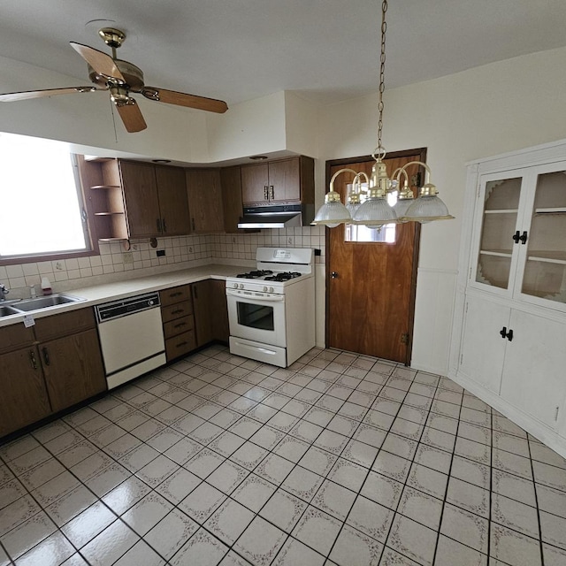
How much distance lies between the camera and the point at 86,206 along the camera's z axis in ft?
10.0

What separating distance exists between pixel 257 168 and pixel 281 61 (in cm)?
124

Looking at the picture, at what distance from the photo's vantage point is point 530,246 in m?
2.18

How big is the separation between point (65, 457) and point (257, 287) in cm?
201

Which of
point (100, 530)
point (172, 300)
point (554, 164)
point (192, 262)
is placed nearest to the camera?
point (100, 530)

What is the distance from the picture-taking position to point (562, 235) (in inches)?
80.9

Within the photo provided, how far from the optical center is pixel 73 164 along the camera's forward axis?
9.71 ft

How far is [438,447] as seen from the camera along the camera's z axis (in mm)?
2076

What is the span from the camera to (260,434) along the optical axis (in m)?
2.26

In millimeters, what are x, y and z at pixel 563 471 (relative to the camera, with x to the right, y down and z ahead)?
(1689, 1136, 1851)

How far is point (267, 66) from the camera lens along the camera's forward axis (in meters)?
2.26

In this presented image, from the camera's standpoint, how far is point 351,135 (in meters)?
3.06

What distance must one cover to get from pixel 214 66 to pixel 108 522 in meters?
2.95

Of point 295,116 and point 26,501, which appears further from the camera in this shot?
point 295,116

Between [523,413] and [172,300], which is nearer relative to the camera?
[523,413]

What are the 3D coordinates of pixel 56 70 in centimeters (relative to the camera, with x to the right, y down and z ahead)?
(-164, -154, 222)

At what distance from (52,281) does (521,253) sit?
3.90m

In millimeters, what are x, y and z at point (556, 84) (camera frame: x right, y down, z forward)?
(1873, -1359, 2105)

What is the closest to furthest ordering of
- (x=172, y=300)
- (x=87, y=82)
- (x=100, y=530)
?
1. (x=100, y=530)
2. (x=87, y=82)
3. (x=172, y=300)

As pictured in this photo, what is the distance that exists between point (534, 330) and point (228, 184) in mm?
3183

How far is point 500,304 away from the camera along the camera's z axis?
2383mm

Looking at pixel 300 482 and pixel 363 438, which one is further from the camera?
pixel 363 438

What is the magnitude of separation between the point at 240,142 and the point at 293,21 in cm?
140
